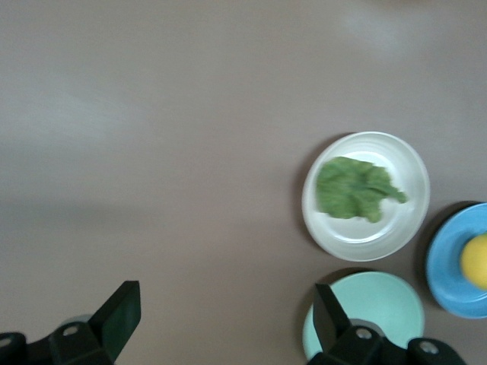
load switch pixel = load switch not visible
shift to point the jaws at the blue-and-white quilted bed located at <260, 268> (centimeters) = not found
